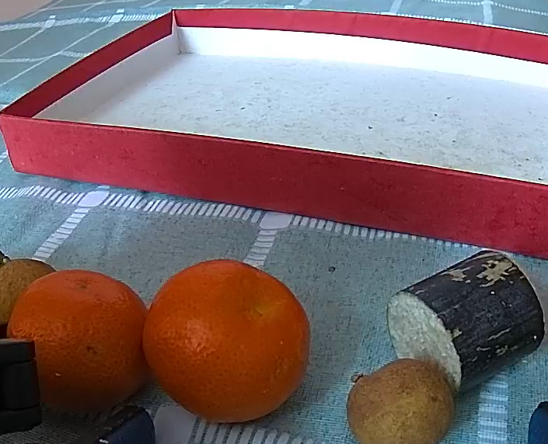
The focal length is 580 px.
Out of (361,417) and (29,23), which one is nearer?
(361,417)

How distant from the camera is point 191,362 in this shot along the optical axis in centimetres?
13.6

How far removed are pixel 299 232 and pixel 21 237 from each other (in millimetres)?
123

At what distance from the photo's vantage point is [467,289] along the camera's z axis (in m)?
0.14

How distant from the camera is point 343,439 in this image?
14.5cm

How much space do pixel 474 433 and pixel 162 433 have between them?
0.09 meters

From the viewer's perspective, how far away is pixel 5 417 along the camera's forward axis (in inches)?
3.66

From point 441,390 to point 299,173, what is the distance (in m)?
0.11

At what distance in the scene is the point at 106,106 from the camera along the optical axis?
34.0cm

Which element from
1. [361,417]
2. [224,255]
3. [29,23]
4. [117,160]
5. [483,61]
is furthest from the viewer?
[29,23]

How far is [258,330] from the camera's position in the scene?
14.1cm

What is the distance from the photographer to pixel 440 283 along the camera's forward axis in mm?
149

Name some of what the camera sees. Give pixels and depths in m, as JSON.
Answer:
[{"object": "longan", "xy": [401, 398], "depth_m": 0.130}, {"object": "red tray", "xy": [349, 192], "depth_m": 0.214}]

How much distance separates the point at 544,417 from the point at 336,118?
20.8 cm

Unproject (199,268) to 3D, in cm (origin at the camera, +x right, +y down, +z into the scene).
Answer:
(-2.0, 1.2, 15.4)

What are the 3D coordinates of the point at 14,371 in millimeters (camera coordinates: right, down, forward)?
(-48, 26, 97)

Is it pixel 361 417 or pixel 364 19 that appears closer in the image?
pixel 361 417

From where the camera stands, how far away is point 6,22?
61.3cm
